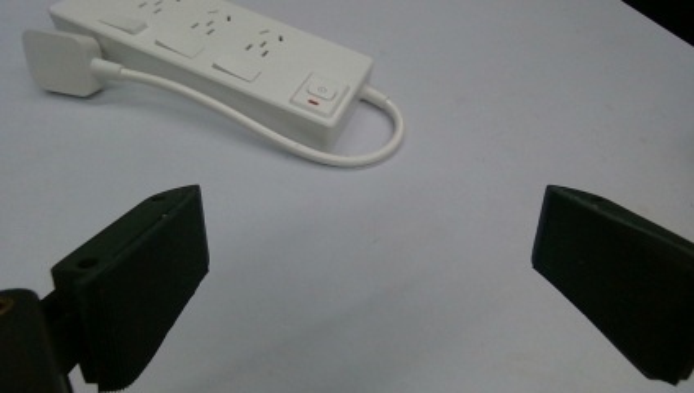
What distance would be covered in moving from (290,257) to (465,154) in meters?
0.151

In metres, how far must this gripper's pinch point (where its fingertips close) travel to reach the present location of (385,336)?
0.095

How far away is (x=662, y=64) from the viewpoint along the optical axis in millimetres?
410

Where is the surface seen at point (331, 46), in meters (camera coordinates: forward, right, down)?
(0.268, -0.012, -0.113)

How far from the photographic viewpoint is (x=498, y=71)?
333mm

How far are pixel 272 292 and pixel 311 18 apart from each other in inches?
10.32

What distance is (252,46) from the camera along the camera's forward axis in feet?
0.827

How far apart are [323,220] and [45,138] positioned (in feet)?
0.560

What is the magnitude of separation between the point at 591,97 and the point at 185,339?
391 millimetres

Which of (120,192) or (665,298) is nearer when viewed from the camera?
(665,298)

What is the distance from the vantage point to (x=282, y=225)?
202 mm

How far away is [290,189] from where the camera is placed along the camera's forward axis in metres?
0.217

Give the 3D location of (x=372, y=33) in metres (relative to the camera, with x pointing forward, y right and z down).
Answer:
(0.333, 0.024, -0.153)

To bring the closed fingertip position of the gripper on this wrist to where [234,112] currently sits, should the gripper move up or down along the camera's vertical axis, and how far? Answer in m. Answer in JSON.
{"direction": "up", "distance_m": 0.055}

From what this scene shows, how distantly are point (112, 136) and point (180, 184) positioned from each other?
0.057m

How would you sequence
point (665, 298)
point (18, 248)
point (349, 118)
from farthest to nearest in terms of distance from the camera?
point (349, 118), point (18, 248), point (665, 298)

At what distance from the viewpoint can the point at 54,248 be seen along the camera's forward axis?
0.567 ft

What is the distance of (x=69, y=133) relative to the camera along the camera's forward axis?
21.2cm

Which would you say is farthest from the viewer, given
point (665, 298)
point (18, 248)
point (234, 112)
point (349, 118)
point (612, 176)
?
point (612, 176)

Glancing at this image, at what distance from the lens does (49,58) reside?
21.3cm

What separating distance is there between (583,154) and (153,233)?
1.046 ft

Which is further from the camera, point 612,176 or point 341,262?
point 612,176

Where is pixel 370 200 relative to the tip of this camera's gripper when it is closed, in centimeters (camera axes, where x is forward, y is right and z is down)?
(11.1, 0.5, 0.0)

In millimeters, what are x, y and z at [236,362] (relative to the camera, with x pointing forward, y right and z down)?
(159, -50, 74)

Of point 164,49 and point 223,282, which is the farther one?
point 164,49

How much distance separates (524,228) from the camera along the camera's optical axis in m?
0.232

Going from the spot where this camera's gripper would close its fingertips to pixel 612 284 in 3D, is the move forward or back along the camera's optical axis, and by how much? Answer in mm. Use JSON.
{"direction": "back", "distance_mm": 35}
